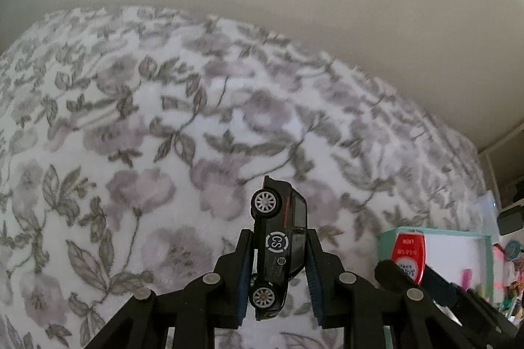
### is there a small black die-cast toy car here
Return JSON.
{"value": true}

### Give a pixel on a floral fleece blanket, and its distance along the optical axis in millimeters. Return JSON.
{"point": [129, 132], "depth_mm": 189}

